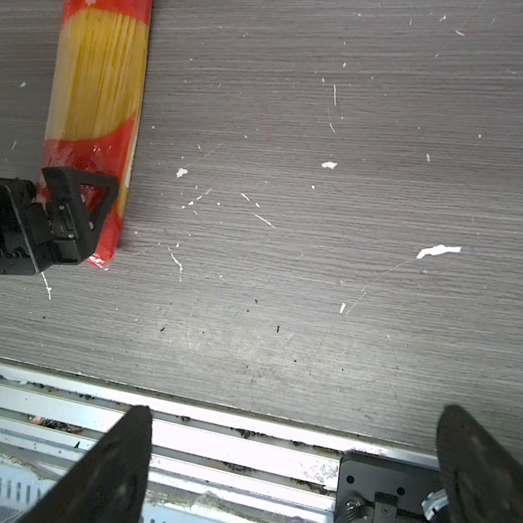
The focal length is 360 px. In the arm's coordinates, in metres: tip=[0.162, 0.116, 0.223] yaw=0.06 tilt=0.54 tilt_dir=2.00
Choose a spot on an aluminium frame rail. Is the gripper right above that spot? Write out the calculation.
Aluminium frame rail: at (195, 427)
Where the gripper would land: (360, 288)
Error right in the picture ≈ -0.151 m
Error up in the picture ≈ -0.124 m
Picture right, in the arm's axes = (cos(yaw), sin(yaw)) = (cos(0.06), sin(0.06)) = (0.998, 0.060)
Picture up, in the arm's axes = (-sin(yaw), cos(yaw)) = (-0.060, 0.998)
Move = error right × picture right + error up × picture up = -0.151 × (0.998, 0.060) + (-0.124) × (-0.060, 0.998) = (-0.143, -0.133) m
Goal = tip + move = (0.162, 0.116) + (-0.143, -0.133) = (0.019, -0.017) m
Length of the move = √((-0.143)² + (-0.133)²) = 0.195 m
Lined up (within 0.02 m)? 0.195 ≥ 0.02, so no
